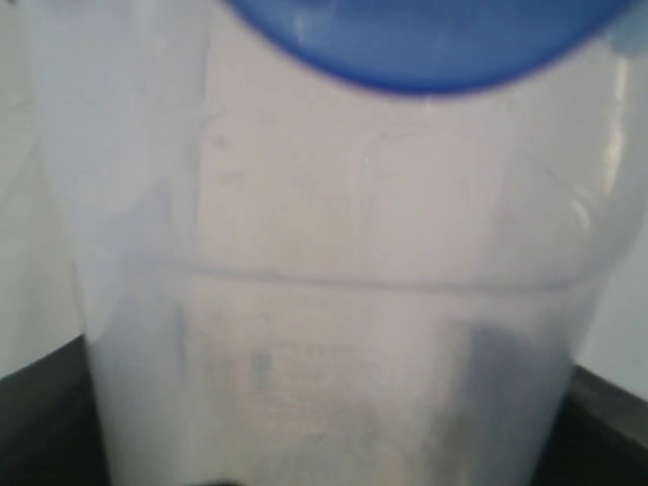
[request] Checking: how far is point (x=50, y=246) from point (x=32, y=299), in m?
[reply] around 0.046 meters
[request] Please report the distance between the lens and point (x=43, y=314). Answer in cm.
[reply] around 41.0 centimeters
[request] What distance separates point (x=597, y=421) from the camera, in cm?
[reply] around 7.2 centimeters
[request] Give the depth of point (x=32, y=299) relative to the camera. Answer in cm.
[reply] around 40.8 centimeters
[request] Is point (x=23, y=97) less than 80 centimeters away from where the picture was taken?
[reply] yes
